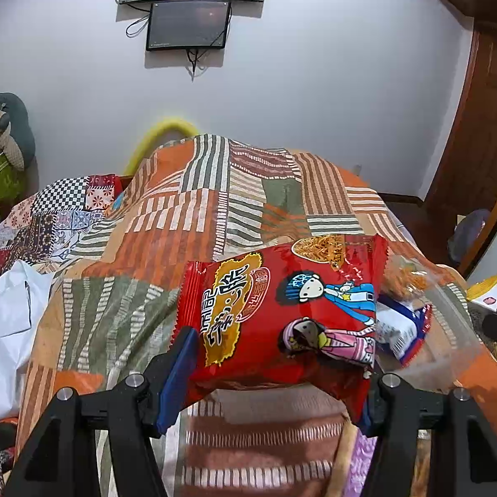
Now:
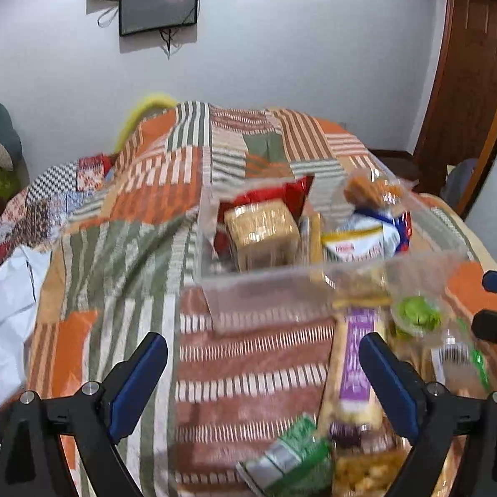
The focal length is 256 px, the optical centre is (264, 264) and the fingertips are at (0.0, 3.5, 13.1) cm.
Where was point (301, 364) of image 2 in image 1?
[307, 461]
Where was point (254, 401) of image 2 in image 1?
[259, 491]
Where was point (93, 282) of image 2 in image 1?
[95, 343]
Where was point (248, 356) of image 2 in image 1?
[255, 448]
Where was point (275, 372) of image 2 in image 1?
[281, 468]
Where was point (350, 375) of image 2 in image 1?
[354, 477]
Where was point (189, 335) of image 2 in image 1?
[196, 418]
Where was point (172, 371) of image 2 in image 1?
[177, 456]
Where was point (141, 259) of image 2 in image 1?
[148, 330]
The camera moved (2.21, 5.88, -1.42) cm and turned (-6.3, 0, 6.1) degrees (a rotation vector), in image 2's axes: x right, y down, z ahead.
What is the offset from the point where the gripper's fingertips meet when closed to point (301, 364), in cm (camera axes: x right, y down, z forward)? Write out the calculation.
Match in image 1: (307, 461)
Lens distortion: too large to triangulate
Depth by eye ≈ 19.9 cm
Right of the camera ≈ 3.1 cm
Down from the camera ≈ 8.2 cm
Offset = (right, down, depth) - fingertips = (3.1, 8.2, 19.9) - (0.0, 3.5, 13.1) = (3.1, 4.7, 6.8) cm
Between the fingers? no
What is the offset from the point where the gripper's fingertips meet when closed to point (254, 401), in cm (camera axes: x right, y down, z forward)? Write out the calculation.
Match in image 1: (259, 491)
Lens distortion: too large to triangulate
Depth by eye ≈ 17.6 cm
Right of the camera ≈ -0.8 cm
Down from the camera ≈ 10.5 cm
Offset = (right, down, depth) - fingertips = (-0.8, 10.5, 17.6) - (0.0, 3.5, 13.1) = (-0.8, 7.0, 4.5) cm
Between the fingers? no
